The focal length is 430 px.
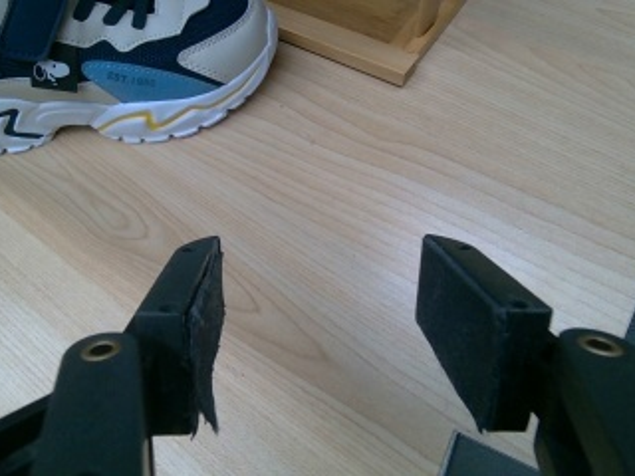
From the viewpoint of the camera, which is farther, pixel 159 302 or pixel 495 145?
pixel 495 145

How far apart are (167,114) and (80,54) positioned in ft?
0.172

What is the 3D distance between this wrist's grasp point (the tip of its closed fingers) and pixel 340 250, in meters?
0.109

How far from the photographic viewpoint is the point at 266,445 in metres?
0.180

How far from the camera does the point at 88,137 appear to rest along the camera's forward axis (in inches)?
10.29

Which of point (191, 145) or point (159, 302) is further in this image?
point (191, 145)

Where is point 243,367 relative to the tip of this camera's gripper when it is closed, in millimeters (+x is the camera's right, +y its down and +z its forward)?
(-34, 53, 82)

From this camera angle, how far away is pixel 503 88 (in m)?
0.268

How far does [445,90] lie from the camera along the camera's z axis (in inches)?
10.58

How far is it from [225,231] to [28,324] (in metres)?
0.109

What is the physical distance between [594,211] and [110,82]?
10.26 inches

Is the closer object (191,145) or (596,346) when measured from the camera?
(596,346)

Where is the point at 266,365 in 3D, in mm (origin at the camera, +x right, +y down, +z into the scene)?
(-23, 58, 195)

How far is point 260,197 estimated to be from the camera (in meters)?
0.237

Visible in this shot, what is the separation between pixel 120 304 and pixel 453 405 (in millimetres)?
162

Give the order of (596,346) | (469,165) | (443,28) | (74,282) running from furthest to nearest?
(443,28), (469,165), (74,282), (596,346)

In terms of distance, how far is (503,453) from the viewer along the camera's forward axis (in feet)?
0.577

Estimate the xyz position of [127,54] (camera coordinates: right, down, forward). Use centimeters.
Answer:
(-10.1, -9.8, 22.1)

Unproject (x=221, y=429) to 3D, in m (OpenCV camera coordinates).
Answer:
(-0.042, 0.083, 0.183)

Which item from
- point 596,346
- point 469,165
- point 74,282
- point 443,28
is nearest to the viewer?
point 596,346

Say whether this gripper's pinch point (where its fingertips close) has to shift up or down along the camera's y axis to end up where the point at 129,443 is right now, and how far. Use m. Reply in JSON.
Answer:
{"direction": "down", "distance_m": 0.017}

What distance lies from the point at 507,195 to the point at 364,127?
87 mm

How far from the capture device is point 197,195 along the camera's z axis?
0.784 feet

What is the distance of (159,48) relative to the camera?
8.87 inches

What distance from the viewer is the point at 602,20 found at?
0.954 feet

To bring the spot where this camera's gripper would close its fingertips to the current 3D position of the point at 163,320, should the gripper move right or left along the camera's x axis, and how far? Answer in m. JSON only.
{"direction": "left", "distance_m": 0.025}

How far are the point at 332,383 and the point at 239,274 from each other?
7.0cm
